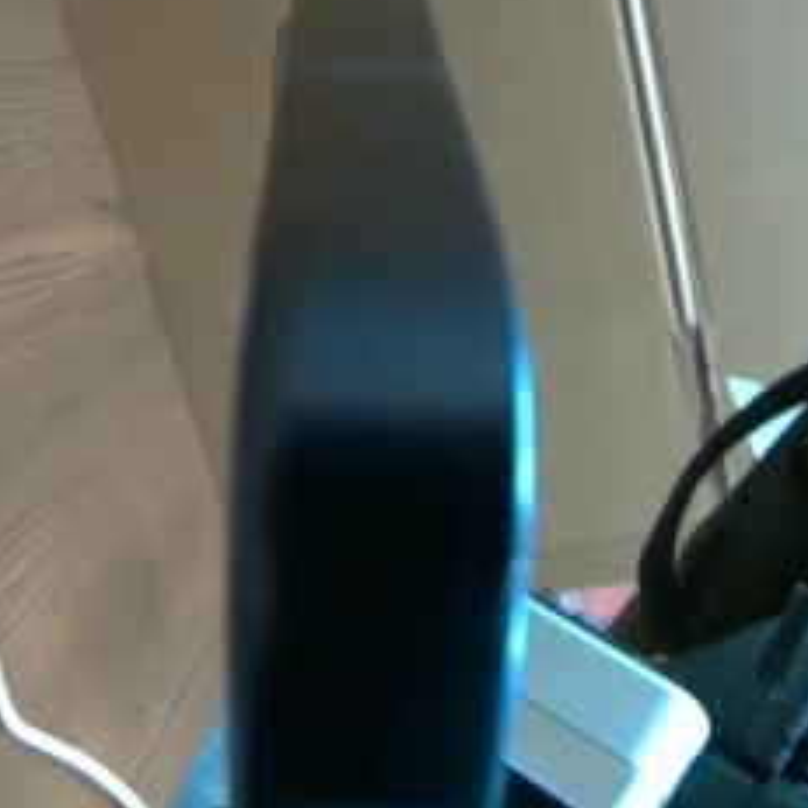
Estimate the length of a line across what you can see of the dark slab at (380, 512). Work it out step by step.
Real span ≈ 1.2 cm
Endpoints: (232, 512), (529, 512)
Apparent span = 529 − 232 = 297 px
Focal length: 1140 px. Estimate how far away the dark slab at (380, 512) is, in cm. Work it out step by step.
Depth = focal length × real span ÷ apparent span = 1140 × 1.2 ÷ 297 = 4.6 cm
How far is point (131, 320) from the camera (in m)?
0.964
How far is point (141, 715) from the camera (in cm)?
85.2
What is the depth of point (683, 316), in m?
0.934
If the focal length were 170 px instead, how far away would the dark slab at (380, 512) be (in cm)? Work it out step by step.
Depth = focal length × real span ÷ apparent span = 170 × 1.2 ÷ 297 = 0.7 cm
